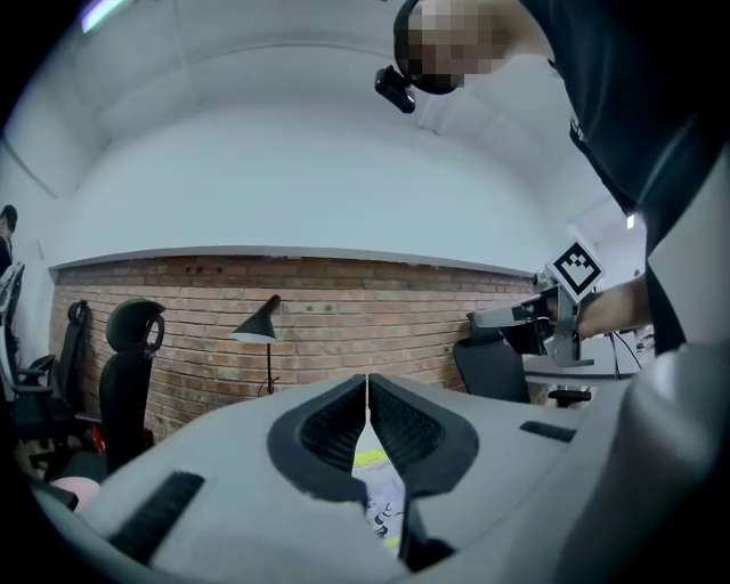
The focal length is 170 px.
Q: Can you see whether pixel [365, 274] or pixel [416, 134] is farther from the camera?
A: Pixel [416, 134]
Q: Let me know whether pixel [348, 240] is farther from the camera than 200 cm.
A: No
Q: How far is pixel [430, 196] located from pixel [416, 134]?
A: 76.0 cm
